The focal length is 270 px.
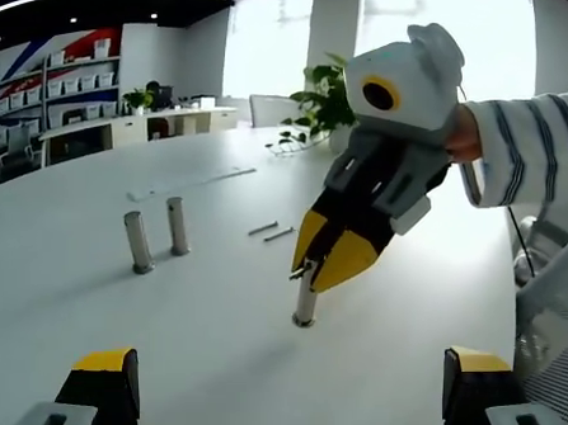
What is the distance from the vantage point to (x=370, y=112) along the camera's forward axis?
0.576ft

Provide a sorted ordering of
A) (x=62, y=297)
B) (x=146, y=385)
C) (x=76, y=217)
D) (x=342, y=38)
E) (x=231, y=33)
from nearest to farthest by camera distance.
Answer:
(x=146, y=385) → (x=62, y=297) → (x=76, y=217) → (x=342, y=38) → (x=231, y=33)

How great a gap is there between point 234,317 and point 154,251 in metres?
0.146

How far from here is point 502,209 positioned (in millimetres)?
601

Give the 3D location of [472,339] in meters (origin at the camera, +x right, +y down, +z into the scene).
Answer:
(0.190, 0.123, 0.197)

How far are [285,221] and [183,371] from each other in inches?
10.56

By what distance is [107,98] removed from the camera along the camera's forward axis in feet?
12.408

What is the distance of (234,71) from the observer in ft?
12.307

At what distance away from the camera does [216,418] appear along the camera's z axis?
0.432ft

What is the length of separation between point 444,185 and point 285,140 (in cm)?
50.6

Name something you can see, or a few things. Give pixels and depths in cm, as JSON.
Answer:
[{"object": "short metal pin", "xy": [304, 303], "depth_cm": 20.9}]

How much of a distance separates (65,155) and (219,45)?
324.6 centimetres

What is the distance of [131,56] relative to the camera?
3833 millimetres

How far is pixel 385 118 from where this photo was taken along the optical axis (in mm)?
171

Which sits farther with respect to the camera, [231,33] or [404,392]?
[231,33]

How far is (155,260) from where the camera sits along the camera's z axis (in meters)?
0.280

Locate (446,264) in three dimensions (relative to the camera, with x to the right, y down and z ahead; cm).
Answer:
(22.8, 6.9, 32.1)

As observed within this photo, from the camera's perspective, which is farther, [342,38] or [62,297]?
[342,38]
